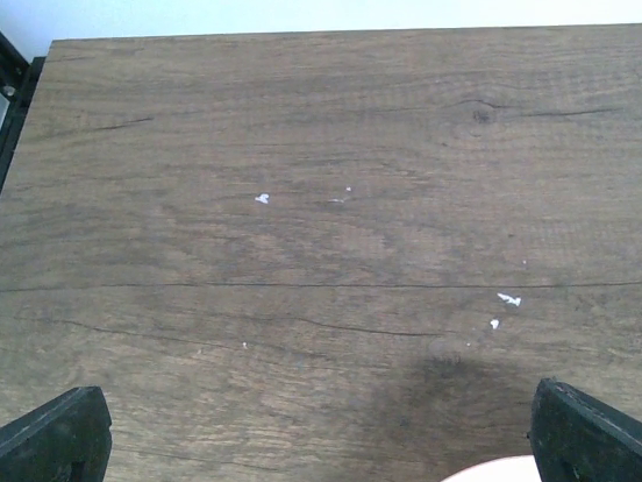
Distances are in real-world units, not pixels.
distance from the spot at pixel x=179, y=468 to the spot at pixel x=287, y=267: 5.6 in
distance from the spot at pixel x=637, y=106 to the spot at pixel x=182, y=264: 14.2 in
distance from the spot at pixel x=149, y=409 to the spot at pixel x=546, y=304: 10.4 in
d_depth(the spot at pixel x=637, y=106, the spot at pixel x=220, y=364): 2.1 in
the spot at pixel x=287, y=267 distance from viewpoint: 12.5 in
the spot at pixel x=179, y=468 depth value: 10.7 in
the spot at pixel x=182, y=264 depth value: 12.7 in
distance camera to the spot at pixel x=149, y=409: 11.3 in
